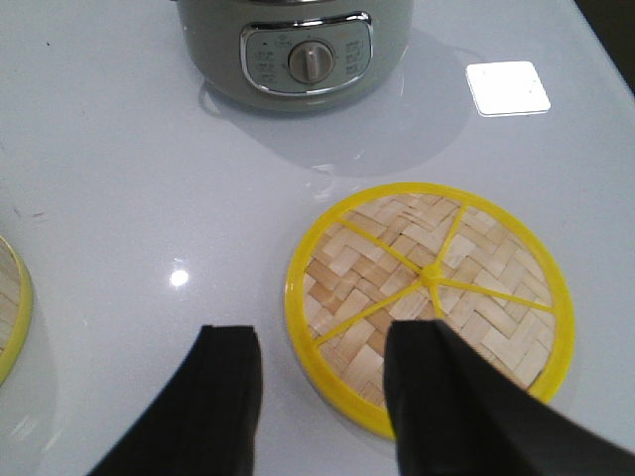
Input: Give the 3D distance separating the spot at pixel (112,191) and the spot at pixel (90,431).
Output: 8.7 inches
Input: Find an electric pot and give the pixel. (Use "NOT_FOUND" if it's out of view.)
Output: (298,49)
Input: Please verify whether the lens is less than 7 inches from the spot at pixel (153,319).
Output: no
